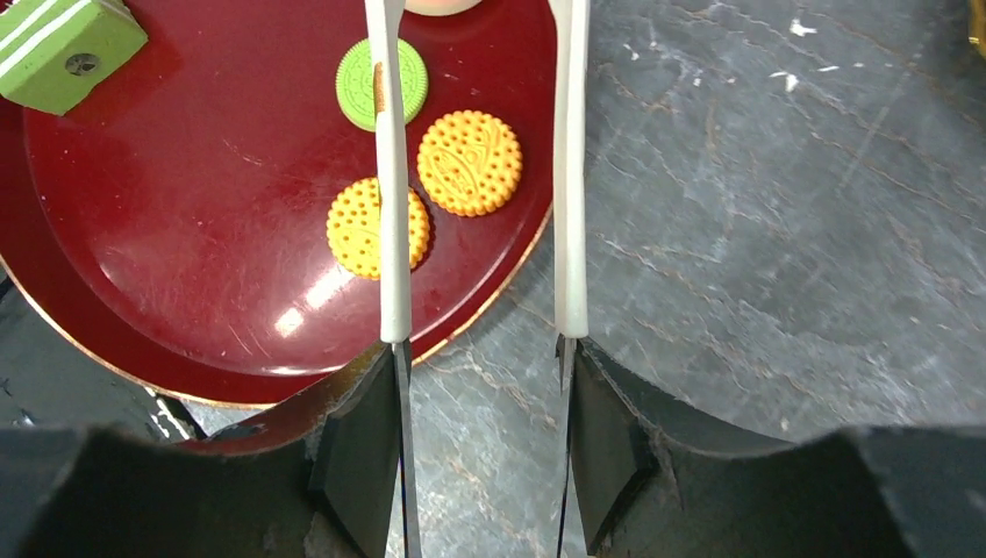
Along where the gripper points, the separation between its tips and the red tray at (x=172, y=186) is 12 cm.
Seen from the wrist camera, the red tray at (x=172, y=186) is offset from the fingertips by 16 cm left.
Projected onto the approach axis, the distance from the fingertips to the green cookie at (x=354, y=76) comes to 14 cm.
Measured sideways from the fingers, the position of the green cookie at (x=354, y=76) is 6 cm left.
